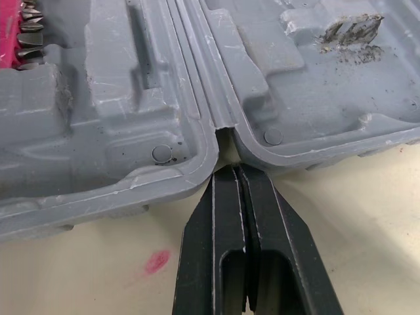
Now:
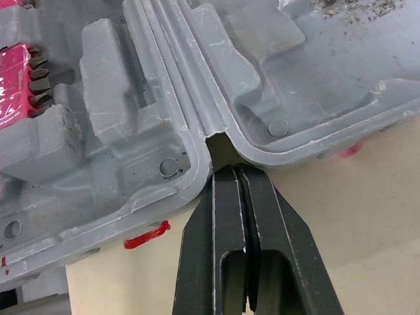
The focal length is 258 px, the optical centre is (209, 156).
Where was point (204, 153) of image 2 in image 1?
moved
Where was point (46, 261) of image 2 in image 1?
moved
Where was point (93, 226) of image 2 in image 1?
moved
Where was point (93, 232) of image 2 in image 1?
moved
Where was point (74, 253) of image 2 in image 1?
moved
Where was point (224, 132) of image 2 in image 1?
moved
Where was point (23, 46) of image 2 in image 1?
out of view
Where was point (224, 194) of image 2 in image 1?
on the gripper
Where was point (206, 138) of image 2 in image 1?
moved
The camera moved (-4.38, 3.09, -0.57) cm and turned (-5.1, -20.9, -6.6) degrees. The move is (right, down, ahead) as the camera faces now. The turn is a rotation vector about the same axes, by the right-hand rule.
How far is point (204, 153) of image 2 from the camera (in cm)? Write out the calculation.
Same point in image 1: it moved, so can't triangulate
Estimated depth ≈ 8.4 cm
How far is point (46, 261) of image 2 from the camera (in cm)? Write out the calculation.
Same point in image 1: it moved, so can't triangulate
Estimated depth ≈ 8.3 cm
